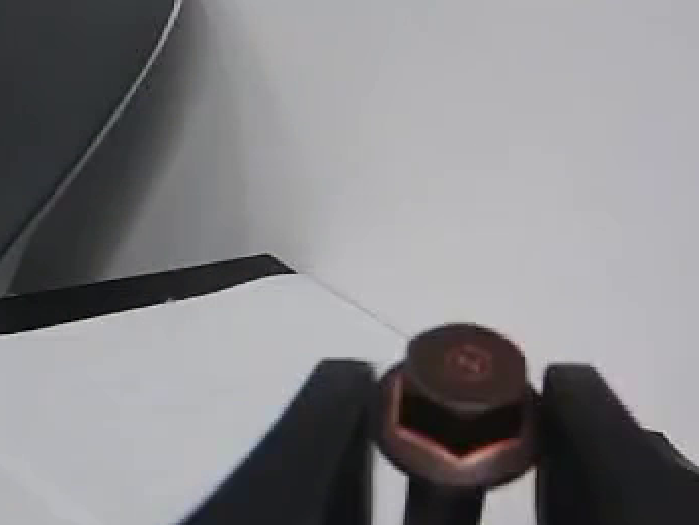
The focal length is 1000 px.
The camera is separated from the spot at pixel (x=359, y=307) by 87.8 cm.
Judging by eye, the spot at pixel (x=523, y=25) is 74.4 cm from the camera.
Along the camera's viewing axis, the spot at pixel (x=187, y=5) is 96.4 cm out.
Looking through the camera, the spot at pixel (x=219, y=463) is about 62.4 cm away.
From the lens, the spot at pixel (x=225, y=248) is about 97.8 cm away.
